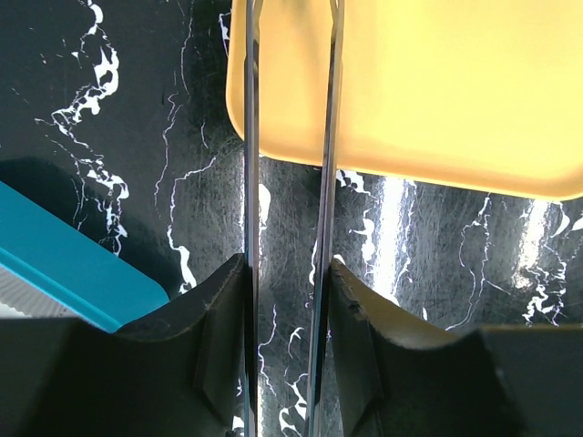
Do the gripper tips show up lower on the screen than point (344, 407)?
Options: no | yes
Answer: no
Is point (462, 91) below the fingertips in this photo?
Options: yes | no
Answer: no
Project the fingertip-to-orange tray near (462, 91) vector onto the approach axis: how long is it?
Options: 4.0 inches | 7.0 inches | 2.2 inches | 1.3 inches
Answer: 4.0 inches
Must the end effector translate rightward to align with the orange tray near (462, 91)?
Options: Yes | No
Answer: Yes
